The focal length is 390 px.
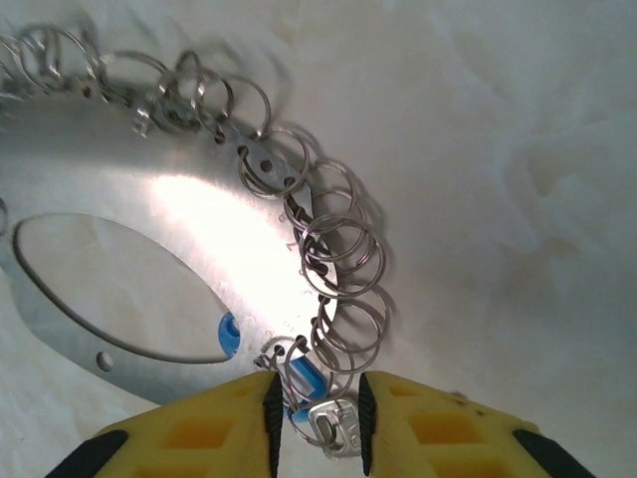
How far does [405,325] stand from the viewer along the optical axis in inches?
4.93

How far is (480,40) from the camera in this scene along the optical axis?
10.5 centimetres

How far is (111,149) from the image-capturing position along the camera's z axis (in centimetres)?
14.7

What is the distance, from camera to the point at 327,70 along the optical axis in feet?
0.389

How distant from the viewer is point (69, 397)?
0.179 metres

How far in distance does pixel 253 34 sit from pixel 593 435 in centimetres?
16.0

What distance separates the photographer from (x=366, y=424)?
8.3 centimetres

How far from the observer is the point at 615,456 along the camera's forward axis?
0.113 meters

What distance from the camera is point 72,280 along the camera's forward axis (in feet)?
0.545

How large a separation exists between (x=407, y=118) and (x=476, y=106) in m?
0.019

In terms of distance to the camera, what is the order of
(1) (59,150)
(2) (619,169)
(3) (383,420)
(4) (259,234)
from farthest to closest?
(1) (59,150), (4) (259,234), (2) (619,169), (3) (383,420)

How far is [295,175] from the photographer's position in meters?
0.126

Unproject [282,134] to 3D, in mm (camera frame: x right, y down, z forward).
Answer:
(-12, -35, 126)

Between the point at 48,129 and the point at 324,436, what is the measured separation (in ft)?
0.527

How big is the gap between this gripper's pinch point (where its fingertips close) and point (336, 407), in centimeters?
5.0

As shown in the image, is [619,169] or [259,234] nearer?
[619,169]

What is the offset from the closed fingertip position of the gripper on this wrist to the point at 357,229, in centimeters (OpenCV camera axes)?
(1.2, -4.0, 3.1)

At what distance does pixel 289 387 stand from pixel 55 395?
0.121 meters

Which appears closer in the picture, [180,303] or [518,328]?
[518,328]

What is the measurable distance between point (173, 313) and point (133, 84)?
86 millimetres

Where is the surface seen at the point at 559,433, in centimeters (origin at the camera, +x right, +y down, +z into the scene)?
(7.3, 5.7, 11.7)

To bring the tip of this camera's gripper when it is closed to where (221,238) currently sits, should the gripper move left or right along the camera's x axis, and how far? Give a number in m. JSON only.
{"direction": "left", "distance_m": 0.035}

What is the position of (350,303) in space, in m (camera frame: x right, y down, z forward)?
(0.011, 0.020, 0.129)

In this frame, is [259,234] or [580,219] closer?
[580,219]

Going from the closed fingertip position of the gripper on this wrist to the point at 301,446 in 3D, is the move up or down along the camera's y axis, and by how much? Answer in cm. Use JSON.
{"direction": "down", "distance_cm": 4.1}

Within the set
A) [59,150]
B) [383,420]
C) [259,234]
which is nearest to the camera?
[383,420]

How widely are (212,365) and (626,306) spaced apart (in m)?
0.136
